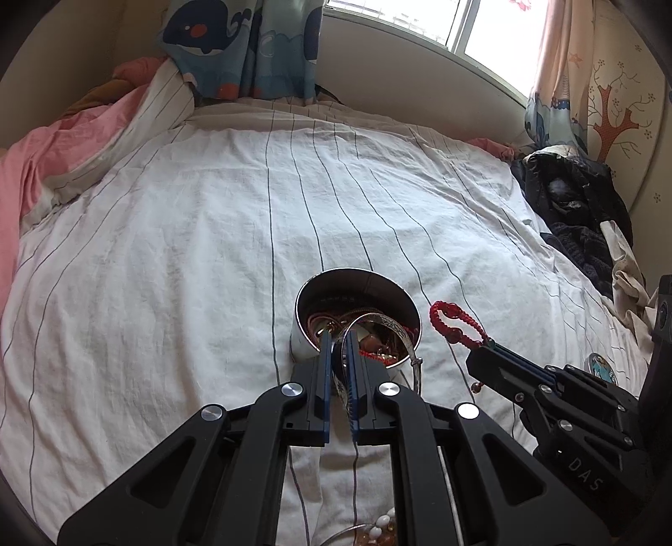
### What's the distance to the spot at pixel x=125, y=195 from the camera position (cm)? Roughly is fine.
28

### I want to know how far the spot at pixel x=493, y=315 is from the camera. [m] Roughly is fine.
0.26

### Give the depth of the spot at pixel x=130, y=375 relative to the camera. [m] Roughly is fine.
0.13

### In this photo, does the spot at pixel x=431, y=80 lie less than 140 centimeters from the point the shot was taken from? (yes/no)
yes

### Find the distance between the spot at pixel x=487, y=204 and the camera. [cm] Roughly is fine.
55

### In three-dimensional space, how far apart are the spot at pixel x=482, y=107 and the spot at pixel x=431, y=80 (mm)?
301

